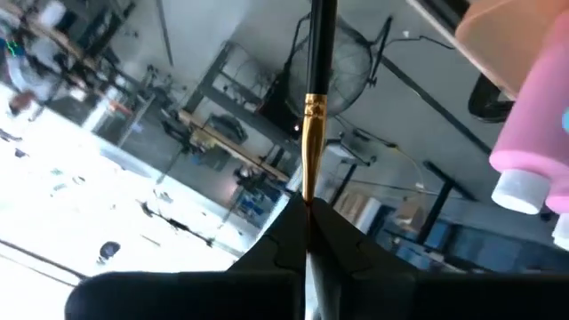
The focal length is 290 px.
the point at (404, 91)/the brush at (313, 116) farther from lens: The point at (404, 91).
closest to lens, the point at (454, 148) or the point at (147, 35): The point at (454, 148).
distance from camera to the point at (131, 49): 13 ft.
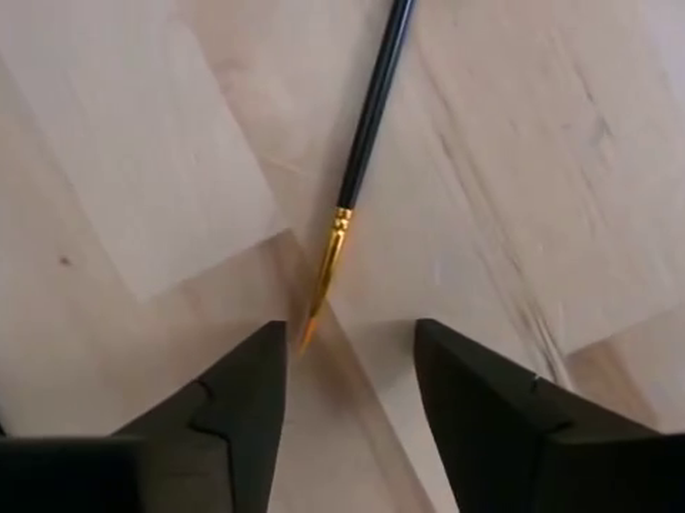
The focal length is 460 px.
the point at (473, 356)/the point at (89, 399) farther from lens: The point at (89, 399).
